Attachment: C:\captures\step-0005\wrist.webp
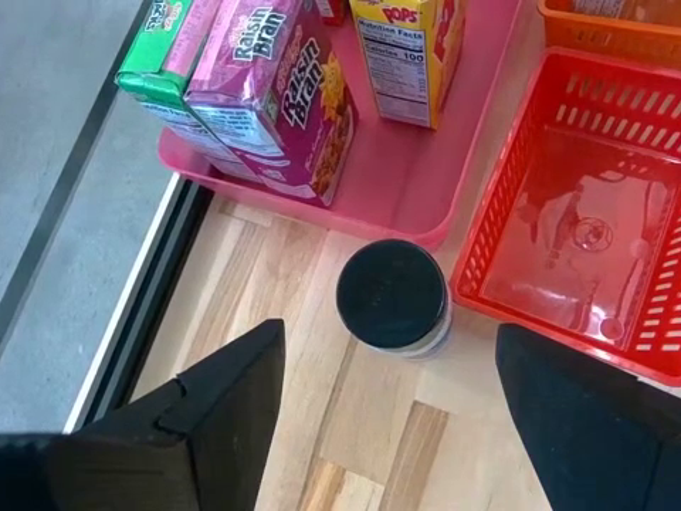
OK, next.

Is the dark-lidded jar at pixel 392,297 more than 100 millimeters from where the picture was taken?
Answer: yes
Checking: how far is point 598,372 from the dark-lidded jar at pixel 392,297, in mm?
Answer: 109 millimeters
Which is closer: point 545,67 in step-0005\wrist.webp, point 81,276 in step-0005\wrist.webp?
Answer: point 545,67 in step-0005\wrist.webp
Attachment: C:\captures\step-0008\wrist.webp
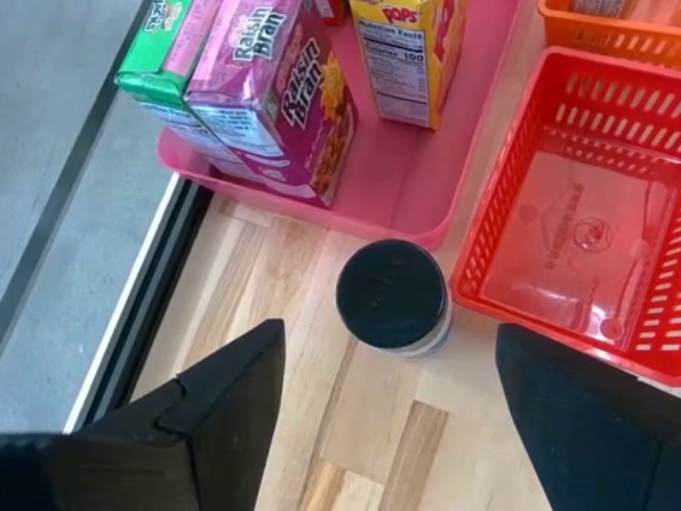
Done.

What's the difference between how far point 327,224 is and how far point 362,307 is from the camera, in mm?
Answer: 126 millimeters
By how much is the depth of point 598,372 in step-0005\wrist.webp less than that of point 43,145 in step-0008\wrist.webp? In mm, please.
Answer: 1291 millimeters
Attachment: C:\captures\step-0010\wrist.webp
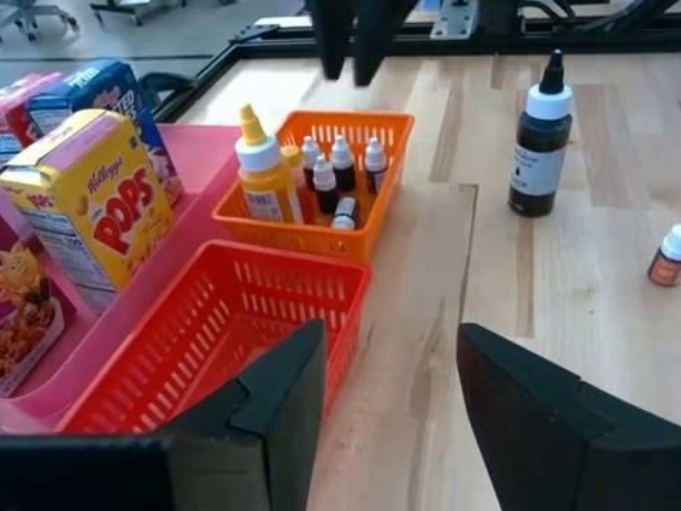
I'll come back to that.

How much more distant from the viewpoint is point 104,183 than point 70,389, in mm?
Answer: 54 millimeters
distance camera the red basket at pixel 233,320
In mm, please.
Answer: 312 millimeters
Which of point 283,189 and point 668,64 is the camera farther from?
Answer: point 668,64
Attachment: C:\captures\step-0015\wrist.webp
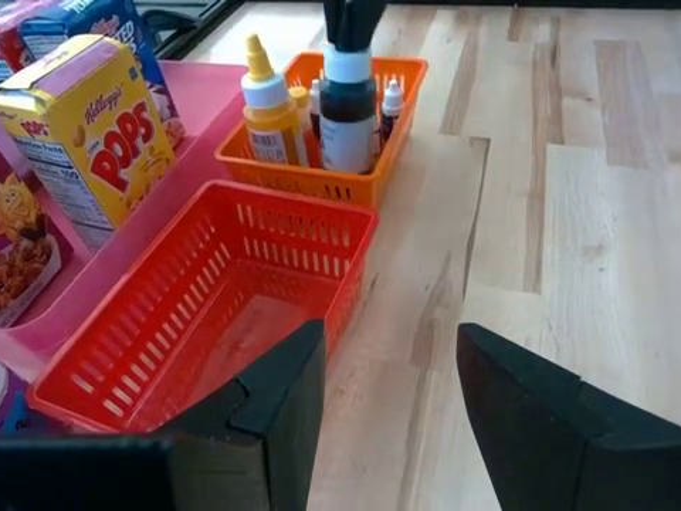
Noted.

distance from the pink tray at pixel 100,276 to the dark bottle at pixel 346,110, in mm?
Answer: 164 millimeters
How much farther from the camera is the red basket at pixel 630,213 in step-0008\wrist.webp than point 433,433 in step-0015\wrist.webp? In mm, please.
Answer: 45 millimeters
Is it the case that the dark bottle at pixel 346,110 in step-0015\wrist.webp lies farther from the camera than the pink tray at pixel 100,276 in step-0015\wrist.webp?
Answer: yes
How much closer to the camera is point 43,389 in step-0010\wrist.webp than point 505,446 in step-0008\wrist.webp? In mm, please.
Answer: 43 millimeters
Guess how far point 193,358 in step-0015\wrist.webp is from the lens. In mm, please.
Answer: 266 millimeters
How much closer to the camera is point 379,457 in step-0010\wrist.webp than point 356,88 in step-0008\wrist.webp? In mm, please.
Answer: 102 millimeters
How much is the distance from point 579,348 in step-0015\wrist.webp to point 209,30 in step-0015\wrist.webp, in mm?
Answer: 562 millimeters
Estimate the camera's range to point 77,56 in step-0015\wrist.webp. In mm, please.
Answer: 253 millimeters
